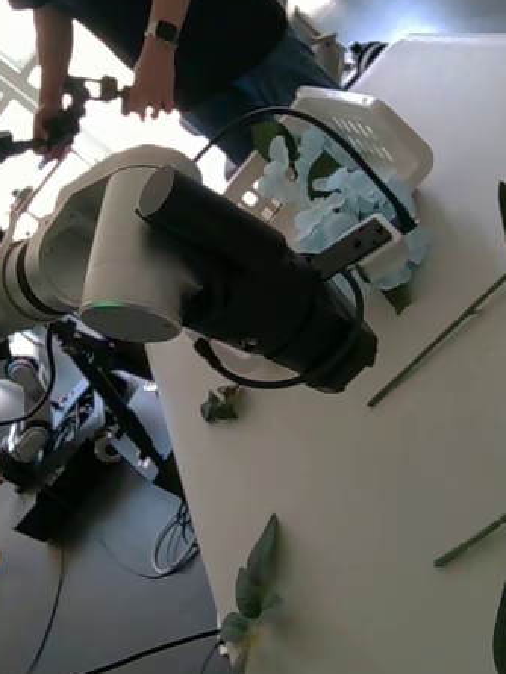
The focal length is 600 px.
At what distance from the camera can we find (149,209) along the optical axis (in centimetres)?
33.1

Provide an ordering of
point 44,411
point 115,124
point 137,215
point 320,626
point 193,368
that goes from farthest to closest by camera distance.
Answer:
point 115,124, point 44,411, point 193,368, point 320,626, point 137,215

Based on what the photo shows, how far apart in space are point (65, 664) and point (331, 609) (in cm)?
188.0

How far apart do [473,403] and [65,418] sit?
7.885ft

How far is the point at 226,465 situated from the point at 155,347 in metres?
0.378

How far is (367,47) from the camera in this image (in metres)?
2.345

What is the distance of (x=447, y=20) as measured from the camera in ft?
8.034

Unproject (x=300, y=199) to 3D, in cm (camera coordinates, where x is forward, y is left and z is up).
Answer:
(76.2, -6.1, 17.8)

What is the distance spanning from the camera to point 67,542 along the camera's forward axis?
246.5cm

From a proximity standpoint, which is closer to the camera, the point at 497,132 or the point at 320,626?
the point at 320,626

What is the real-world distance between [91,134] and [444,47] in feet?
11.831

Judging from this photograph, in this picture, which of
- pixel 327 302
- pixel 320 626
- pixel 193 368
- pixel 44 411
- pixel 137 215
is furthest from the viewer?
pixel 44 411

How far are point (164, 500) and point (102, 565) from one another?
354mm

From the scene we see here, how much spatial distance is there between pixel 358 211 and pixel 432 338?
0.520ft

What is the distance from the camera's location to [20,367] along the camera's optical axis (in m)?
2.417

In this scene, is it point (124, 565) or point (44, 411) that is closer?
point (124, 565)

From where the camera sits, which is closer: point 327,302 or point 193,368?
point 327,302

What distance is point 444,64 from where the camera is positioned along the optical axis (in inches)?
33.63

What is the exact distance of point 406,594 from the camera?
48.4 centimetres

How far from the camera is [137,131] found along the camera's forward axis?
13.398 ft

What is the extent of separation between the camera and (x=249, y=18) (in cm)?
116.5

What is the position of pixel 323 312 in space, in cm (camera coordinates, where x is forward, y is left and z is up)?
(43.9, -5.1, 1.8)

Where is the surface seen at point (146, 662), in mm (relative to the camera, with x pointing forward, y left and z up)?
(1761, 311, -941)
